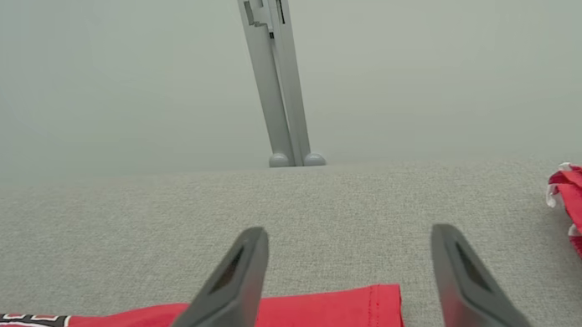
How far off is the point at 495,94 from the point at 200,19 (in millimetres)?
494

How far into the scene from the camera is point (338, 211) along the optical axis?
365 mm

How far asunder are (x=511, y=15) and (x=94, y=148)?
0.795 meters

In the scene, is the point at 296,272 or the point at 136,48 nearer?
the point at 296,272

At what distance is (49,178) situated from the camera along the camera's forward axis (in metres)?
0.942

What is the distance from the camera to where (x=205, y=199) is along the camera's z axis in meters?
0.423

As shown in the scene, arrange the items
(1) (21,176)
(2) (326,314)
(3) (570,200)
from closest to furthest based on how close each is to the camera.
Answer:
(2) (326,314)
(3) (570,200)
(1) (21,176)

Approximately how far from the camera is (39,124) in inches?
34.48

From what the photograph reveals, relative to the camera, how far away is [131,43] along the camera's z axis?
2.484 feet

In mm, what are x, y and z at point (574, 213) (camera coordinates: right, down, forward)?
(189, 33, 256)

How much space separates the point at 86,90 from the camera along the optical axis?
0.818 m

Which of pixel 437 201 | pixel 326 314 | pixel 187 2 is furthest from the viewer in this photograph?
pixel 187 2

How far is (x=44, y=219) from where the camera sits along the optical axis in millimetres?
442

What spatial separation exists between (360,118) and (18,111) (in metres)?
0.673

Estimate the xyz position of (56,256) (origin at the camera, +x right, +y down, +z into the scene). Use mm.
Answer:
(-203, 82, 371)

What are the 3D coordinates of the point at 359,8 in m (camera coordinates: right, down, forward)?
(0.105, -0.233, 0.641)

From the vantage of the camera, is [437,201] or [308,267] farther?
[437,201]

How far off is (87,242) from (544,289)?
37.5 cm

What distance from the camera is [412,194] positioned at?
0.375 m

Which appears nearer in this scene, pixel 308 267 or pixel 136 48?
pixel 308 267

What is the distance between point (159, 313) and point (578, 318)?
0.850 ft

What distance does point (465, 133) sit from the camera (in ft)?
2.283

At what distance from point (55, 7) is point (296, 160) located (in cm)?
48.2
